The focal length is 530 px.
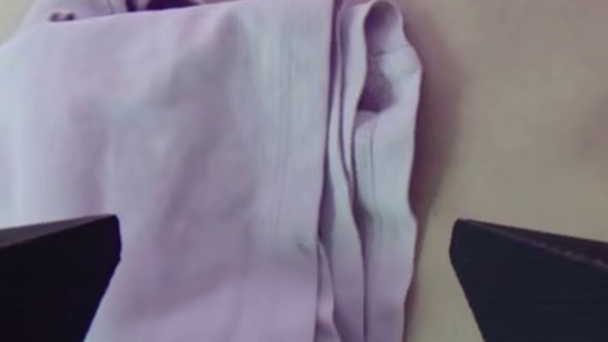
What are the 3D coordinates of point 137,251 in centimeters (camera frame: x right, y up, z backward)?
(-5.2, -2.7, -16.1)

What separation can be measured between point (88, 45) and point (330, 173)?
0.10m

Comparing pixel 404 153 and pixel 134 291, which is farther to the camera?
pixel 134 291

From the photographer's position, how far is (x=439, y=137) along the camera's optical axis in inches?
5.74

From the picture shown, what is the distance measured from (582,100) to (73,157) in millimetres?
154

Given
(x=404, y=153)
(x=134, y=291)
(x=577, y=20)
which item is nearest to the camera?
(x=577, y=20)

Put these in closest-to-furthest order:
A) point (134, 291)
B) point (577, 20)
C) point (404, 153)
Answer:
point (577, 20) → point (404, 153) → point (134, 291)

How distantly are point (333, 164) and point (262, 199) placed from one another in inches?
0.98

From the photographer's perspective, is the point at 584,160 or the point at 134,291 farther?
the point at 134,291

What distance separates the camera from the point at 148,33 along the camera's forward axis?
164 millimetres

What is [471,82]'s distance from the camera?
5.49 inches

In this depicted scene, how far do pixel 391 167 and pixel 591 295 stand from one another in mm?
86

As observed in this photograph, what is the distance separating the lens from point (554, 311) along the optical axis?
7.2cm

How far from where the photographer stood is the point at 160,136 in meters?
0.16

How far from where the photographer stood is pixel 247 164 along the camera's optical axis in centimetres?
15.9

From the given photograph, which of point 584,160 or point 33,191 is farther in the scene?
point 33,191

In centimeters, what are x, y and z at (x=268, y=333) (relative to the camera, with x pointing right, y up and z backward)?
(-1.0, -4.9, -15.3)

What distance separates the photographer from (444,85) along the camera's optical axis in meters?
0.14

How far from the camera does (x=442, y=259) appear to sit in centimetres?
14.7

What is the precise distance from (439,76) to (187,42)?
0.08 m

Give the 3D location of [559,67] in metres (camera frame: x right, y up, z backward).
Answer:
(0.067, 0.025, -0.126)

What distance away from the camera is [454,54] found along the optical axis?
0.14 meters

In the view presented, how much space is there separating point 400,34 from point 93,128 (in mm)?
101
